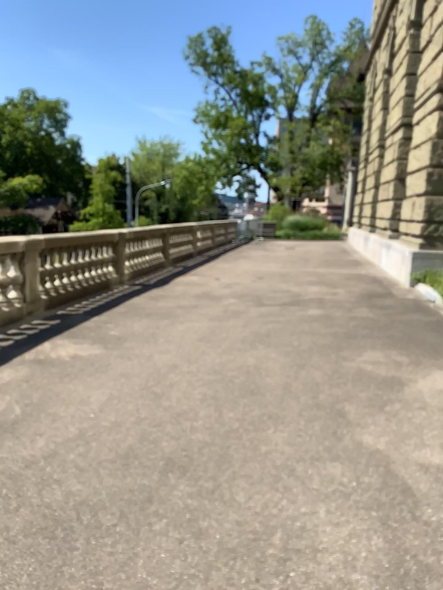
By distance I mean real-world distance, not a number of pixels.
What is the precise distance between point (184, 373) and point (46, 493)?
6.42 feet

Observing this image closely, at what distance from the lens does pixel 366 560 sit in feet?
6.70

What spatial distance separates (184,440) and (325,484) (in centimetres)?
92

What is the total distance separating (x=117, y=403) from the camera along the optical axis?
3621 millimetres

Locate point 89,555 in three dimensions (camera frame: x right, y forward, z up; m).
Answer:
(-0.56, 2.07, -1.15)

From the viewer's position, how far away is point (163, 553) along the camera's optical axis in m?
2.09

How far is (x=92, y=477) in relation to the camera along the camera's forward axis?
2.63 meters

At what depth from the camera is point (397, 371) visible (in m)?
4.24

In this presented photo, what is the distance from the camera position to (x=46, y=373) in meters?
4.39

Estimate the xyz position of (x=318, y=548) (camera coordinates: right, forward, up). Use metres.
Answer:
(0.43, 2.12, -1.14)

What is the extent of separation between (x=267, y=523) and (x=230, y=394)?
5.12 ft

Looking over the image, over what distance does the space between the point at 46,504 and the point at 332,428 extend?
1.82 m

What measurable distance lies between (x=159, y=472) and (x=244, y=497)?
517 mm

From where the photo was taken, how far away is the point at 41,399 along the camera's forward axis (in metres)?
3.69

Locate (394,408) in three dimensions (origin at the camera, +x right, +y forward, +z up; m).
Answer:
(1.28, 3.53, -0.88)

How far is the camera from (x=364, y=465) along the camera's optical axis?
9.13 ft

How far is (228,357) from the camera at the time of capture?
15.8 feet
